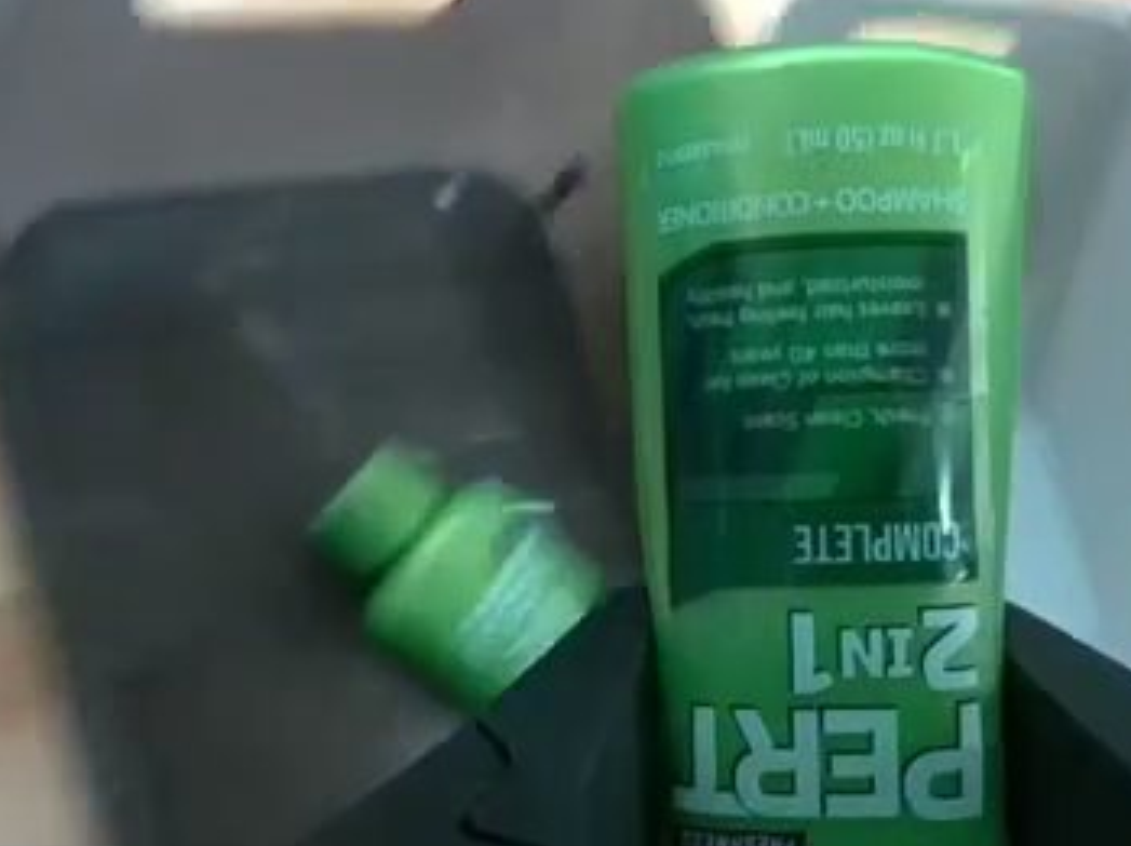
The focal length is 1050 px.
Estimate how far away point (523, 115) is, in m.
0.262
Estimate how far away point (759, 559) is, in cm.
8.6
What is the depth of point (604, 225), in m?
0.273
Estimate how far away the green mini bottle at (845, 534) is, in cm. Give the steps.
Actual size: about 3.1 cm
Opposite edges: (643, 534), (1006, 534)
Size in pixels = 1006 - 643 = 363 px
Distance = focal length * actual size / size in pixels = 1050 * 3.1 / 363 = 9.0 cm
